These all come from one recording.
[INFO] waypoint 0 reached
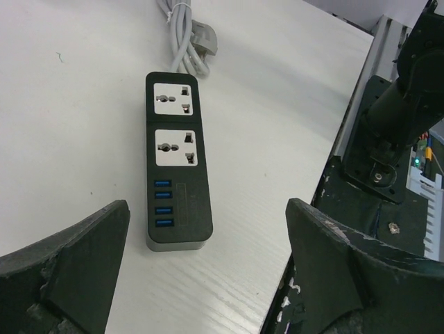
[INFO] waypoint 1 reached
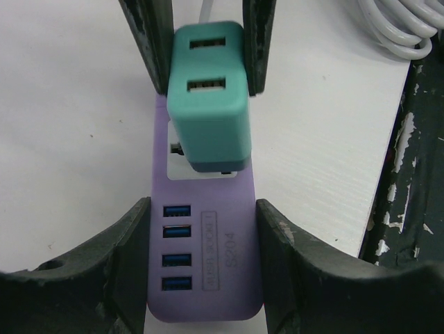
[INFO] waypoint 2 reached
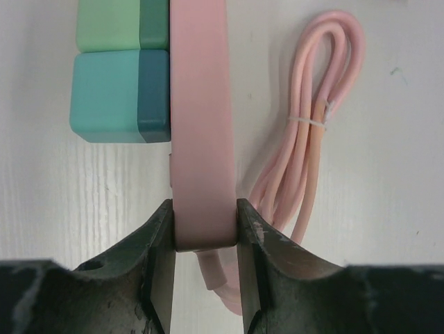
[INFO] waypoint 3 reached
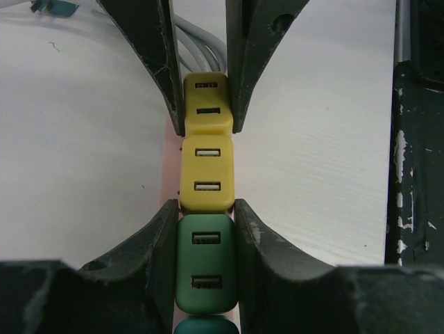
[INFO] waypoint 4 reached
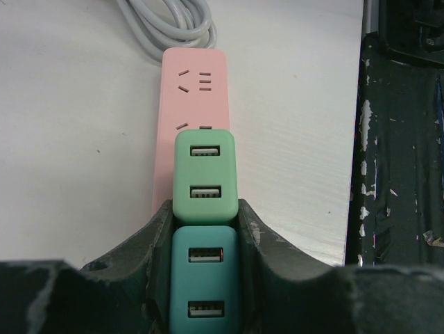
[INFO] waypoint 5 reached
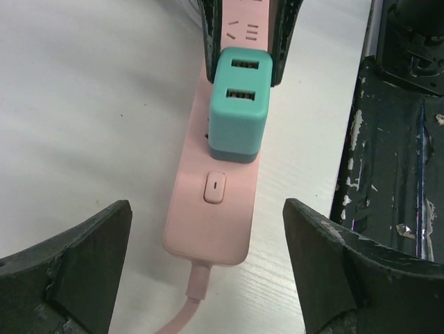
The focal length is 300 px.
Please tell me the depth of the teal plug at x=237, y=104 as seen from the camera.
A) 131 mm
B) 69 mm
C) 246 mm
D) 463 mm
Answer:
A) 131 mm
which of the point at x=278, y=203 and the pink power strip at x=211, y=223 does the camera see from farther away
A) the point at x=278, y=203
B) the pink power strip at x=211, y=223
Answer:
A) the point at x=278, y=203
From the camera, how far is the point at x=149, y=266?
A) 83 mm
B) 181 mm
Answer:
B) 181 mm
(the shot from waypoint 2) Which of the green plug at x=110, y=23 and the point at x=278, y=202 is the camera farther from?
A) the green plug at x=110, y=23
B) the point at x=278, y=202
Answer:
B) the point at x=278, y=202
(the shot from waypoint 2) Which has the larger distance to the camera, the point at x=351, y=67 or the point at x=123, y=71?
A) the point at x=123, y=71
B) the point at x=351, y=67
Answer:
B) the point at x=351, y=67
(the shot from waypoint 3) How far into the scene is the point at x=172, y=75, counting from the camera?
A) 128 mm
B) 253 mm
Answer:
A) 128 mm
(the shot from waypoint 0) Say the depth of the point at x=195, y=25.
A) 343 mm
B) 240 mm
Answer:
A) 343 mm
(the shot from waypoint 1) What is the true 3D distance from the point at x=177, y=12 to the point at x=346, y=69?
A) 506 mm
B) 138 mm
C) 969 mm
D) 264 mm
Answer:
B) 138 mm
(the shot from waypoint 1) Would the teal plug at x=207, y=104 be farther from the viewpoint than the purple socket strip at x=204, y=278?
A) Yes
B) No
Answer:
B) No
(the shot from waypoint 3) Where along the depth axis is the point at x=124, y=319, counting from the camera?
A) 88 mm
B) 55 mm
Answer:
B) 55 mm
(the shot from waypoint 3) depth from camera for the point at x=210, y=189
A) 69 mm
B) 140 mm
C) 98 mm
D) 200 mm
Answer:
B) 140 mm
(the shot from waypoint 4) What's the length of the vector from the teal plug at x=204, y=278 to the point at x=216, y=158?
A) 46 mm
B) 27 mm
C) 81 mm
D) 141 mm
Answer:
A) 46 mm
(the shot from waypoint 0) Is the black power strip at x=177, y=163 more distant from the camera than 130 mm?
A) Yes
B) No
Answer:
A) Yes
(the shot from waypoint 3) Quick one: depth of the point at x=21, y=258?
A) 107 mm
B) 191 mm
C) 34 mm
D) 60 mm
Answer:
B) 191 mm
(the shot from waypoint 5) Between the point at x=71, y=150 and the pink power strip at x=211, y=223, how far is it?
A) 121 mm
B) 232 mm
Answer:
A) 121 mm
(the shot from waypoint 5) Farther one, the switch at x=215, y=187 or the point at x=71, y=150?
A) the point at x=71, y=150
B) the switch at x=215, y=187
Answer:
A) the point at x=71, y=150
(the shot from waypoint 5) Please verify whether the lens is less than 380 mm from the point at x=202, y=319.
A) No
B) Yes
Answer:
B) Yes
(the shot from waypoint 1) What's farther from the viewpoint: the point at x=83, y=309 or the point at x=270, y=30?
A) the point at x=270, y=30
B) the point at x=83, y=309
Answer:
A) the point at x=270, y=30
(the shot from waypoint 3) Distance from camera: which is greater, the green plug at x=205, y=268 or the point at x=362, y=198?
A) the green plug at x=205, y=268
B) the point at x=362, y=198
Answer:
B) the point at x=362, y=198
